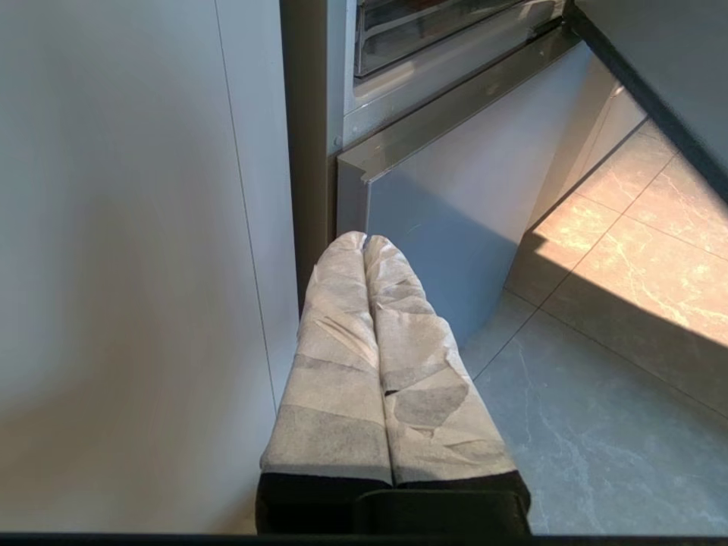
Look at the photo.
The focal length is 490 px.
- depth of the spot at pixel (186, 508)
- 28.1 in
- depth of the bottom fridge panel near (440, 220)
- 28.1 in
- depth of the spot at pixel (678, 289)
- 59.5 in
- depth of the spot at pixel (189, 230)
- 17.5 in
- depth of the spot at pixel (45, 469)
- 17.4 in
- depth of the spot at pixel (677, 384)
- 50.8 in
